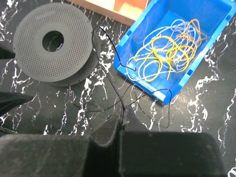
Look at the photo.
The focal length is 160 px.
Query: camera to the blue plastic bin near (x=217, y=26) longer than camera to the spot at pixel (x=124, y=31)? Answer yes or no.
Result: No.
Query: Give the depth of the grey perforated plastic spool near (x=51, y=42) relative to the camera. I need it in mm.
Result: 436 millimetres.
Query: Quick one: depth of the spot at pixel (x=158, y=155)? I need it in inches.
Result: 1.2 inches.
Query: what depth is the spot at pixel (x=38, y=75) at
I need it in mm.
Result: 386 millimetres.
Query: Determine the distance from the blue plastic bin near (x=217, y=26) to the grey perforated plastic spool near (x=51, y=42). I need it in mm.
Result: 398 millimetres.
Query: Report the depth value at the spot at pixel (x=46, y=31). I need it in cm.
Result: 40.2 centimetres.
